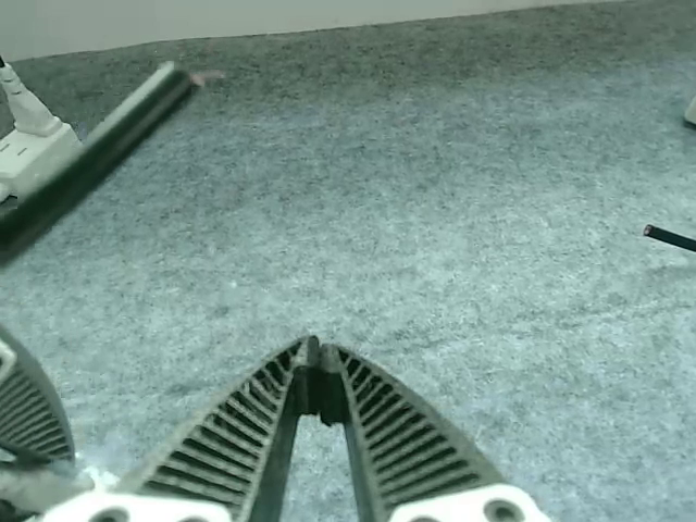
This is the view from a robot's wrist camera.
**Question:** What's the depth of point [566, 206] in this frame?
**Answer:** Approx. 10.4 in.

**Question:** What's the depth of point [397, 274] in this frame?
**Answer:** Approx. 9.2 in.

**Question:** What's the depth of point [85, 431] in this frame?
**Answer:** Approx. 7.4 in.

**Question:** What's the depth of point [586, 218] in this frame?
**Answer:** Approx. 10.1 in.

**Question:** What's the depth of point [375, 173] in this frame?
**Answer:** Approx. 11.2 in.

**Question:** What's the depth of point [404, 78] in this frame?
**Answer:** Approx. 13.9 in.

